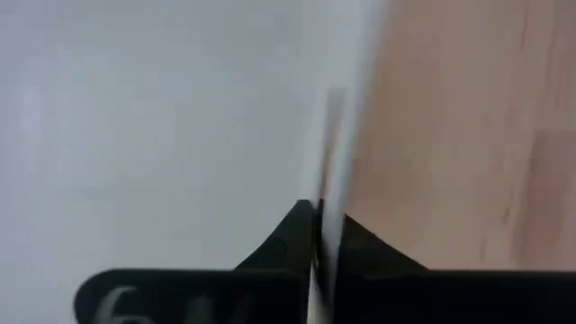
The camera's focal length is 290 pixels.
Operator: Please tell me the depth of the point at (37, 68) as seen from the camera. (Unit: centimetres) Round it.
Robot: It's about 14 cm away.
Operator: Distance of the point at (25, 83) from the lens, in centimetres? Round it.
Robot: It's roughly 14 cm from the lens.
Operator: For this image, determine the depth of the point at (434, 217). (Unit: centimetres) Round it.
Robot: 15 cm, roughly.
Operator: Find the depth of the point at (166, 68). (Unit: centimetres) Round it.
Robot: Close to 14 cm.
Operator: From where this photo was taken, how far away is the point at (325, 191), in centimetres? Round it.
Robot: Roughly 15 cm.
Operator: What distance is the point at (454, 53) from the camera at, in centimetres? Round it.
Robot: That's 14 cm.
Operator: Find the distance between the point at (522, 27) and the camera. (Unit: centimetres) Round it.
Robot: It's 14 cm away.
